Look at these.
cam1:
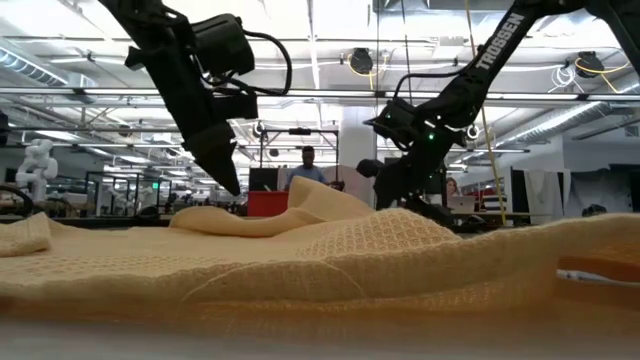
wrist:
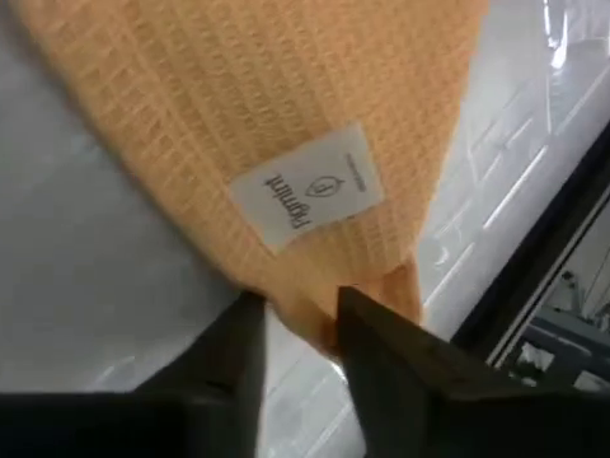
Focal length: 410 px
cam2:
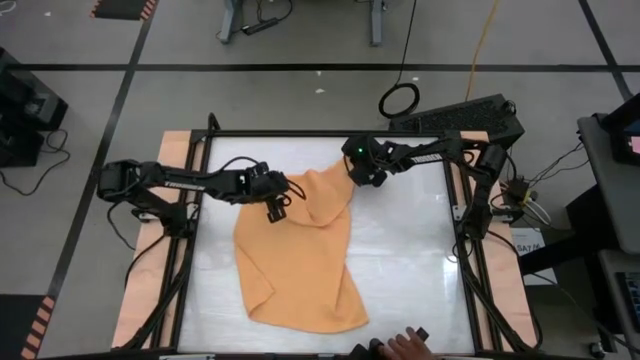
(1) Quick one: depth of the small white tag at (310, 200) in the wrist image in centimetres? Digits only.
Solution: 10.4
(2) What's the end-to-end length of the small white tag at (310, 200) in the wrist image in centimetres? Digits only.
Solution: 3.6
